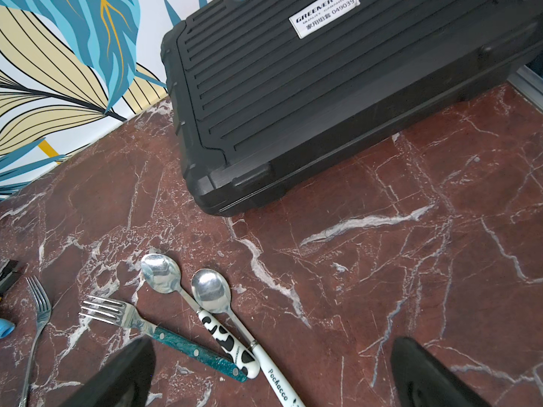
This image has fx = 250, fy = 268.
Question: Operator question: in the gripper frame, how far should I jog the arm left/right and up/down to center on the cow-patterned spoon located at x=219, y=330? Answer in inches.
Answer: 2.0 in left / 5.1 in down.

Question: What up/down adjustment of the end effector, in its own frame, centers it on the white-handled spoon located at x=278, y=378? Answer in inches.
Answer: 5.3 in down.

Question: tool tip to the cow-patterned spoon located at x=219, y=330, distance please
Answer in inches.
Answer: About 7.0 in.

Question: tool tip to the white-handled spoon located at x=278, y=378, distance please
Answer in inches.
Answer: About 6.0 in.

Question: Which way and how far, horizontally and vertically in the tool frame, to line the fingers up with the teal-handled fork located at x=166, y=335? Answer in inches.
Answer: 4.5 in left / 5.9 in down.

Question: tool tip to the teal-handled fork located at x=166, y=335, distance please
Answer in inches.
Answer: About 8.8 in.

